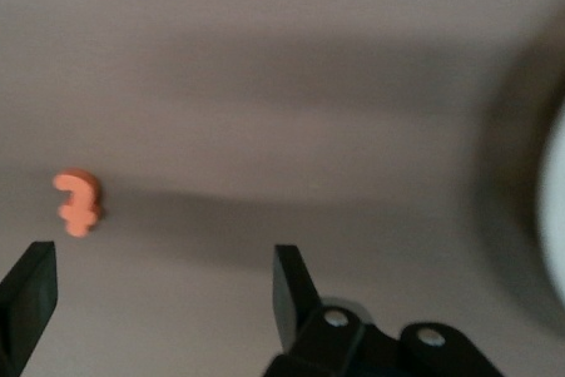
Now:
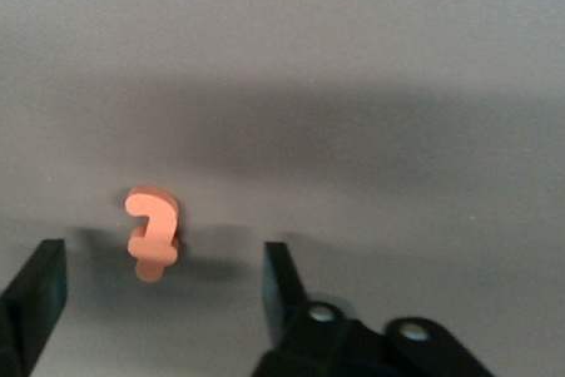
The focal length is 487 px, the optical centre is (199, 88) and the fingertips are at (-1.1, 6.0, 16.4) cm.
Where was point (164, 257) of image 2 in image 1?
[86, 219]
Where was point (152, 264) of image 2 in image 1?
[77, 224]
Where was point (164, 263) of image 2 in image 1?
[87, 223]
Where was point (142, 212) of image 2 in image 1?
[66, 187]
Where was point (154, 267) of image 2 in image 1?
[80, 226]
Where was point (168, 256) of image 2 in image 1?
[89, 218]
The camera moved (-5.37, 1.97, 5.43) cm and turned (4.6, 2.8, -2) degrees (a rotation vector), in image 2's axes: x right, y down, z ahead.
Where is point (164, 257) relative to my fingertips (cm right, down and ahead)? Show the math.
Match in image 1: (86, 219)
Lens distortion: small
With the camera's turn undone = (86, 219) rotated by (-4.6, -2.8, 2) degrees = (52, 259)
Disparity in x = 52 - 164 = -112 px
Pixels from centre = 52 - 199 = -147 px
Depth = (focal length · move right - pixels from centre · move ahead) / disparity = (487 · (-5.37) - (-147) · 5.43) / (-112) = (-2615.19 - (-798.21)) / (-112) = -1816.98 / (-112) = 16.2 cm
Right of the camera = (x - centre x) · depth / focal length = (164 - 199) · 16.2 / 487 = -1.2 cm
Down from the camera = (y - centre y) · depth / focal length = (257 - 88) · 16.2 / 487 = 5.6 cm
Offset = (right, down, depth) - fingertips = (-1.2, 5.6, 16.2) - (-1.1, 6.0, 16.4) = (-0.1, -0.4, -0.2) cm
Between the fingers? yes
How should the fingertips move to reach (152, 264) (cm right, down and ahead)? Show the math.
Match in image 1: (77, 224)
Lens distortion: small
With the camera's turn undone = (77, 224) rotated by (-4.6, -2.8, 2) degrees = (42, 264)
Disparity in x = 42 - 152 = -110 px
Pixels from centre = 42 - 199 = -157 px
Depth = (focal length · move right - pixels from centre · move ahead) / disparity = (487 · (-5.37) - (-157) · 5.43) / (-110) = (-2615.19 - (-852.51)) / (-110) = -1762.68 / (-110) = 16.0 cm
Right of the camera = (x - centre x) · depth / focal length = (152 - 199) · 16.0 / 487 = -1.5 cm
Down from the camera = (y - centre y) · depth / focal length = (264 - 88) · 16.0 / 487 = 5.8 cm
Offset = (right, down, depth) - fingertips = (-1.5, 5.8, 16.0) - (-1.1, 6.0, 16.4) = (-0.4, -0.2, -0.4) cm
Between the fingers? yes
